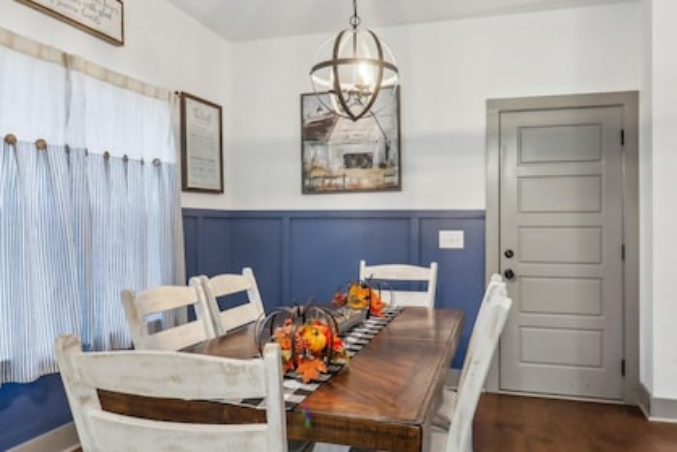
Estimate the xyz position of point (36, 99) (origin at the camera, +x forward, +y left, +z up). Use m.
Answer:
(2.54, 1.43, 0.60)

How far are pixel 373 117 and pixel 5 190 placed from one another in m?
2.40

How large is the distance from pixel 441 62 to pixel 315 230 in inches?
61.0

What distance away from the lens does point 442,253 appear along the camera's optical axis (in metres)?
3.79

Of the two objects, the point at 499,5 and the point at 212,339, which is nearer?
the point at 212,339

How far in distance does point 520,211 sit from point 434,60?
4.10 feet

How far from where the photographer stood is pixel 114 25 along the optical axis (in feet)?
9.88

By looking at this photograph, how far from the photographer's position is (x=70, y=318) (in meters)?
2.61

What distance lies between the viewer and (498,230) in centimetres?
368

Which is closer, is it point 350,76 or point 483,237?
point 350,76

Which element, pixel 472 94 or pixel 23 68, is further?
pixel 472 94

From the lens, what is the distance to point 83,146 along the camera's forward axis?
9.02 feet

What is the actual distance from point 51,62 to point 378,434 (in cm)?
242

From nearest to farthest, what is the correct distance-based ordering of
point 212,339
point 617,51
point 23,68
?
point 212,339 < point 23,68 < point 617,51

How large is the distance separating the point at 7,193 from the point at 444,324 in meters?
2.02

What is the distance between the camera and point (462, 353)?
3.71 m

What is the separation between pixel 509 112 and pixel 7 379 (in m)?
3.33

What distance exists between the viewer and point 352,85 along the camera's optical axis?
86.9 inches

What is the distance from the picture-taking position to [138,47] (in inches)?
128

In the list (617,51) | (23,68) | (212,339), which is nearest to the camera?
(212,339)

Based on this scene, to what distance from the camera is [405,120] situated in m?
3.87

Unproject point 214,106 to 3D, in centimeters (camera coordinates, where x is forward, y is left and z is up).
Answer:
(403, 94, 91)

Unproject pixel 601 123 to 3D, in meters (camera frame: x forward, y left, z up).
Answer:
(3.51, -1.77, 0.68)
